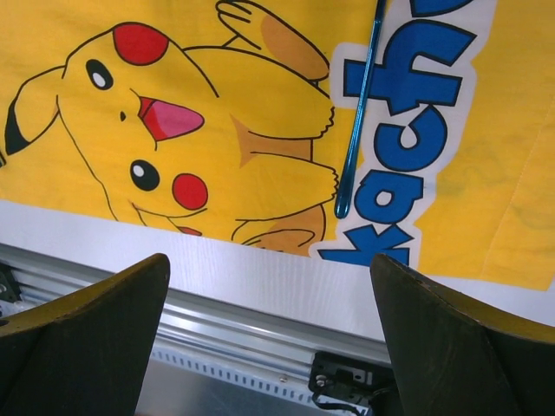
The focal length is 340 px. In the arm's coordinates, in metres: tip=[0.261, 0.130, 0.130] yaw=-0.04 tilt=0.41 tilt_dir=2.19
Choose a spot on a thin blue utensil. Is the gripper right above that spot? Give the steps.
Thin blue utensil: at (349, 168)
Spot straight below the gripper: (310, 160)
Error right in the picture: about 0.027 m
Error up in the picture: about -0.003 m
Picture right, in the arm's axes = (cos(yaw), sin(yaw)) = (cos(-0.04), sin(-0.04)) = (0.999, -0.040)
Picture up, in the arm's axes = (-sin(yaw), cos(yaw)) = (0.040, 0.999)
Move = error right * picture right + error up * picture up = 0.027 * (0.999, -0.040) + (-0.003) * (0.040, 0.999) = (0.027, -0.004) m
Target = tip + move = (0.261, 0.130) + (0.027, -0.004) = (0.288, 0.126) m
Length of the move = sqrt(0.027^2 + (-0.004)^2) = 0.027 m
Lined up (within 0.02 m)? 0.027 >= 0.02, so no
